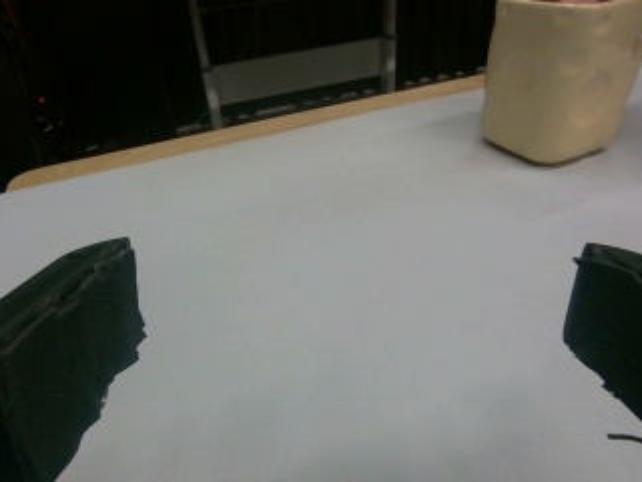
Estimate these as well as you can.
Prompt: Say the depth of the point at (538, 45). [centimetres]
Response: 29.5 cm

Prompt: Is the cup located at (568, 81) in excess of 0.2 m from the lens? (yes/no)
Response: Yes

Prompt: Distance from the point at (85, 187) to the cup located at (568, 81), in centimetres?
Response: 37.4 cm

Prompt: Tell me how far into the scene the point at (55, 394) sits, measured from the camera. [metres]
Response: 0.065 m

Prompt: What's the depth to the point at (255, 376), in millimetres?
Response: 195 mm

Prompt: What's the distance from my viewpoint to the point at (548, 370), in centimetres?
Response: 18.9 cm

